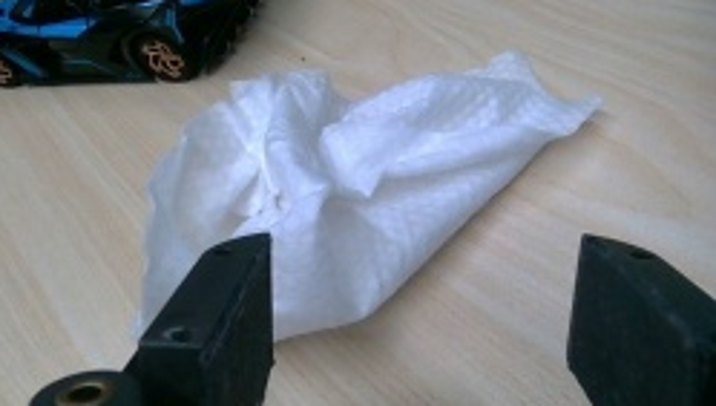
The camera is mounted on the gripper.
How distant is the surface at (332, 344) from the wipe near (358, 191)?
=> That's roughly 39 millimetres.
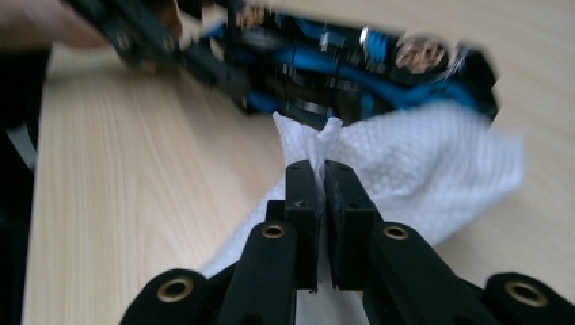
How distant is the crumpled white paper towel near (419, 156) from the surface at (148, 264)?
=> That's roughly 138 millimetres.
